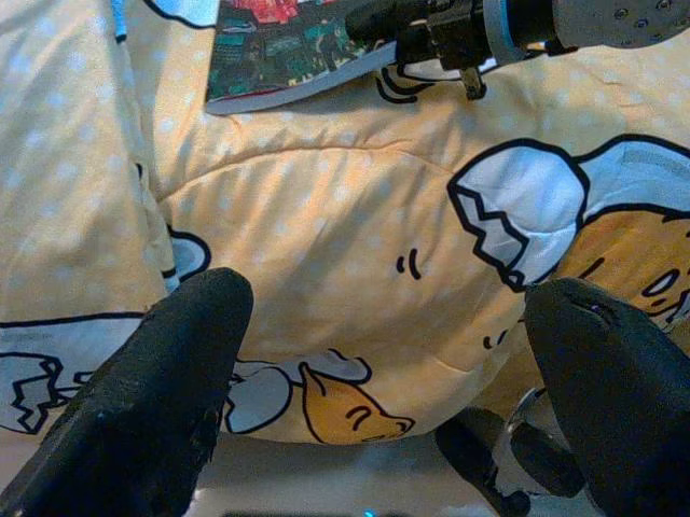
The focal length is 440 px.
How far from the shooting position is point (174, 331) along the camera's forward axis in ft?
0.235

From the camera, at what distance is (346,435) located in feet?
1.775

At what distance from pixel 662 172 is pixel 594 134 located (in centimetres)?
6.3

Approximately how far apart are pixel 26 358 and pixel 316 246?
24.2 centimetres

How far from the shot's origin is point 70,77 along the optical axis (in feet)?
0.914

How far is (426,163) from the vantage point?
32.5 centimetres

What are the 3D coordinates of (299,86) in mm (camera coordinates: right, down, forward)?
(-34, -122, 314)

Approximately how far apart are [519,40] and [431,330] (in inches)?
9.81

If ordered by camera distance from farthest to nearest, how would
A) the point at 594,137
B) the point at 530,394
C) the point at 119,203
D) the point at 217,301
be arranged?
the point at 530,394
the point at 594,137
the point at 119,203
the point at 217,301

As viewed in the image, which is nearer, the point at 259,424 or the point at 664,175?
the point at 664,175

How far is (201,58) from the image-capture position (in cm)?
34.1

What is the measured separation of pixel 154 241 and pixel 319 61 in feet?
0.573

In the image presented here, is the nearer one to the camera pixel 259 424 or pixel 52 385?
pixel 52 385

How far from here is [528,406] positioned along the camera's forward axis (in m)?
0.496

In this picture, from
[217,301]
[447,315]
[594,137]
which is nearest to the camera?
[217,301]

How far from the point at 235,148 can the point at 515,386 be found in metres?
0.432

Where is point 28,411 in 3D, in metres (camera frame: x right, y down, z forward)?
(-0.279, 0.135, 0.388)

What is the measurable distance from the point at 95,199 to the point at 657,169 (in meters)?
0.410

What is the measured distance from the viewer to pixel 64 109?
0.915 ft

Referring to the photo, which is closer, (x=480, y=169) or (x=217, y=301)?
(x=217, y=301)

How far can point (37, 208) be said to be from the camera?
11.16 inches

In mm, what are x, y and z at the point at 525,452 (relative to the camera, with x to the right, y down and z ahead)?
(199, 217, 492)

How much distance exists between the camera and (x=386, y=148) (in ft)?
1.057
